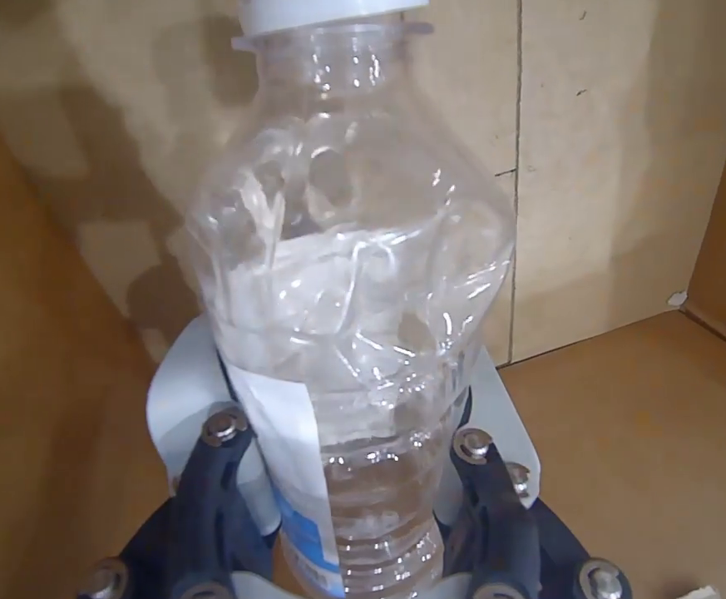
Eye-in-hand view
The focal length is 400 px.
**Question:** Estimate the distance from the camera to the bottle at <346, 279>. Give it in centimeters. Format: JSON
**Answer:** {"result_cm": 7.1}

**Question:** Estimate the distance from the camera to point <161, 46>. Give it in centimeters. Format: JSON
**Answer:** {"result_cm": 13.0}

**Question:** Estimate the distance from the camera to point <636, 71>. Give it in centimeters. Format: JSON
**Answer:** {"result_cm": 16.7}

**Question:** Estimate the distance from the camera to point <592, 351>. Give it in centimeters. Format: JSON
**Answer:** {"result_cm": 22.7}

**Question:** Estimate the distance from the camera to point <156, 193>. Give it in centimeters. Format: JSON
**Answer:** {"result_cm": 14.9}

